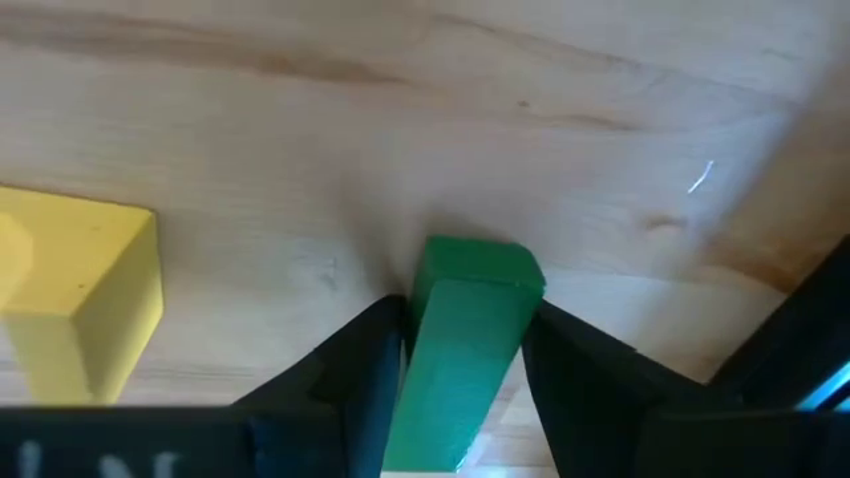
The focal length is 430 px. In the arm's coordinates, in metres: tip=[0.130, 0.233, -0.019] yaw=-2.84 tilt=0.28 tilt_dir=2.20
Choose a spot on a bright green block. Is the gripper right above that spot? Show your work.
Bright green block: at (468, 333)
Going straight down, the gripper lands at: (463, 306)
Offset right in the image ~ -0.001 m
Offset up in the image ~ 0.006 m (as if seen from straight overhead; perspective puts the point's pixel below the landing spot)
Image right, in the arm's axes = (cos(yaw), sin(yaw)) = (cos(-2.84), sin(-2.84)) = (-0.955, -0.297)
Image up, in the arm's axes = (-sin(yaw), cos(yaw)) = (0.297, -0.955)
Move = offset right * image right + offset up * image up = -0.001 * (-0.955, -0.297) + 0.006 * (0.297, -0.955) = (0.003, -0.005) m
New position = tip + move = (0.130, 0.233) + (0.003, -0.005) = (0.133, 0.228) m
Distance to move = sqrt(0.003**2 + (-0.005)**2) = 0.006 m
Lined up (within 0.02 m)? 0.006 < 0.02, so yes
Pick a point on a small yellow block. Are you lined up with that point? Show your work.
Small yellow block: at (73, 299)
Going straight down, the gripper lands at: (463, 306)
Offset right in the image ~ -0.073 m
Offset up in the image ~ 0.028 m
Image right, in the arm's axes = (cos(yaw), sin(yaw)) = (cos(-2.84), sin(-2.84)) = (-0.955, -0.297)
Image up, in the arm's axes = (-sin(yaw), cos(yaw)) = (0.297, -0.955)
Move = offset right * image right + offset up * image up = -0.073 * (-0.955, -0.297) + 0.028 * (0.297, -0.955) = (0.078, -0.005) m
New position = tip + move = (0.130, 0.233) + (0.078, -0.005) = (0.208, 0.228) m
Distance to move = sqrt(0.078**2 + (-0.005)**2) = 0.078 m
Lined up (within 0.02 m)? 0.078 >= 0.02, so no
